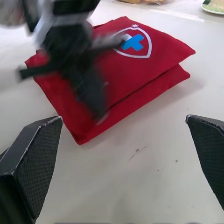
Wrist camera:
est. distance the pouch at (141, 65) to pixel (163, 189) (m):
0.146
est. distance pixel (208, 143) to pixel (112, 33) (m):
0.235
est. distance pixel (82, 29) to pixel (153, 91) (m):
0.112
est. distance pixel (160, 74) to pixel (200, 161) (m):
0.159
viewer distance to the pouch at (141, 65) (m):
0.231
